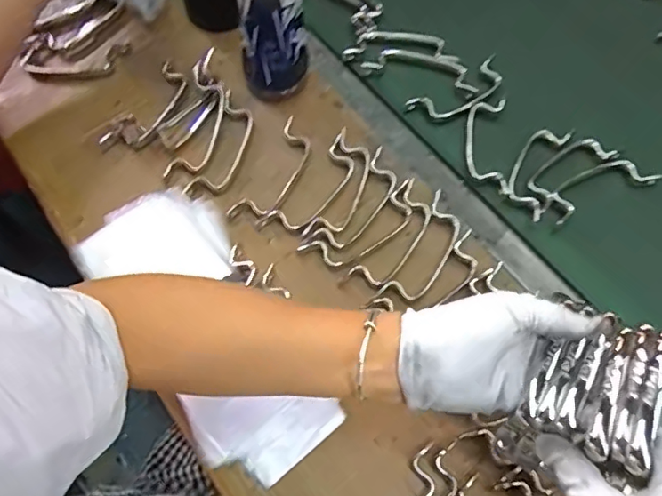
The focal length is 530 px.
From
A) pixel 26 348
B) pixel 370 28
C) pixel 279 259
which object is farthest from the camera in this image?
pixel 370 28

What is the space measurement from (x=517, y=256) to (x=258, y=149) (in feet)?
0.92

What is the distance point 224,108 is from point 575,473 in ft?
1.47

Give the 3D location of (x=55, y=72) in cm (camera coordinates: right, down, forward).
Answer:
(-30.3, -19.4, 58.1)

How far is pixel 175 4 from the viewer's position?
607 millimetres

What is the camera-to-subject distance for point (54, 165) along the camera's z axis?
1.747ft

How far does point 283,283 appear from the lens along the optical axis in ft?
1.62

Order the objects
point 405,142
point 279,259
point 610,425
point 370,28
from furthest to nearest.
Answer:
point 370,28 > point 405,142 > point 279,259 > point 610,425

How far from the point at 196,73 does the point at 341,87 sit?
0.512ft

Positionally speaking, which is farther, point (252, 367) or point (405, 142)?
point (405, 142)

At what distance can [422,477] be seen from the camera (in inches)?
16.19

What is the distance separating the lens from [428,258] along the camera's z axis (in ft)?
1.62

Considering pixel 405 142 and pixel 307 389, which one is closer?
pixel 307 389

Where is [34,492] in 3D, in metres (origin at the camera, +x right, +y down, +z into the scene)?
(-0.132, 0.109, 0.235)

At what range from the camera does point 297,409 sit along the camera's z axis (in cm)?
42.7

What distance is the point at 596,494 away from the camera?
0.29m

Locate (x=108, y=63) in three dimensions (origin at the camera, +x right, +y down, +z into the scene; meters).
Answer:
(-0.247, -0.205, 0.586)

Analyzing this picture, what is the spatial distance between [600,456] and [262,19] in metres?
0.43

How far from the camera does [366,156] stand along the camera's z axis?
0.53 metres

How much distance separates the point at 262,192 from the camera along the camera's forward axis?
1.727 feet

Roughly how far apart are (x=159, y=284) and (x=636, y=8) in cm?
66.6

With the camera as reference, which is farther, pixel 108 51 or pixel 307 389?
pixel 108 51

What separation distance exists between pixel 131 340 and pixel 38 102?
38.1cm
